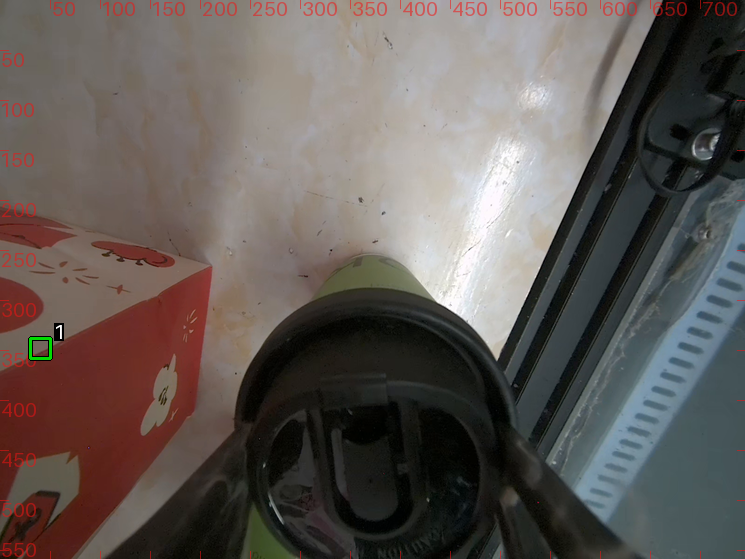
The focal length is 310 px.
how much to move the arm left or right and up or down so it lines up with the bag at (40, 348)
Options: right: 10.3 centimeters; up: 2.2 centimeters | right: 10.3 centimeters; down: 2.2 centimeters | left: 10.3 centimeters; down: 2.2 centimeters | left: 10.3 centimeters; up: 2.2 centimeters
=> left: 10.3 centimeters; up: 2.2 centimeters
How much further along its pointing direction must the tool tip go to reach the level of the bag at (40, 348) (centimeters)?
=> 1.7 centimeters
